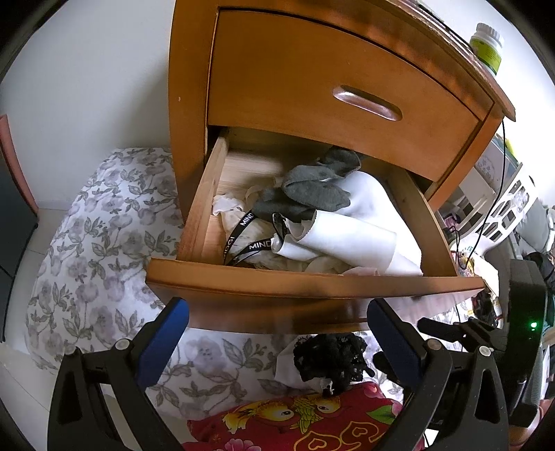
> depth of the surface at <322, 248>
19.4cm
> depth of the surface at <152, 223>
43.5cm
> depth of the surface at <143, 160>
54.9cm
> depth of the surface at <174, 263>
12.5cm
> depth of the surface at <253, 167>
34.4cm
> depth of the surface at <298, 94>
19.7cm
